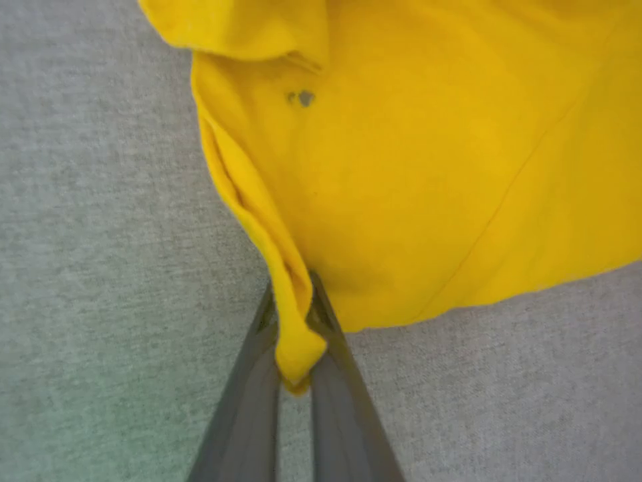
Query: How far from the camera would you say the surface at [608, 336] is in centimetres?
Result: 13.2 cm
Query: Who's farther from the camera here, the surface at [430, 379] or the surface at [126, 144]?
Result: the surface at [430, 379]
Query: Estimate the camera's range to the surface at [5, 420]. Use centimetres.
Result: 7.4 cm
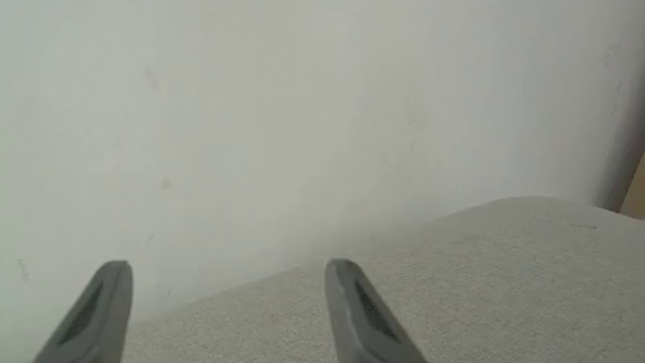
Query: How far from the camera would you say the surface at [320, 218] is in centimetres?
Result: 55.5 cm
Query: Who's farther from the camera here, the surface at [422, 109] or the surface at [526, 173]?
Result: the surface at [526, 173]
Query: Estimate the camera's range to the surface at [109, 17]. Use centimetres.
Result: 33.7 cm
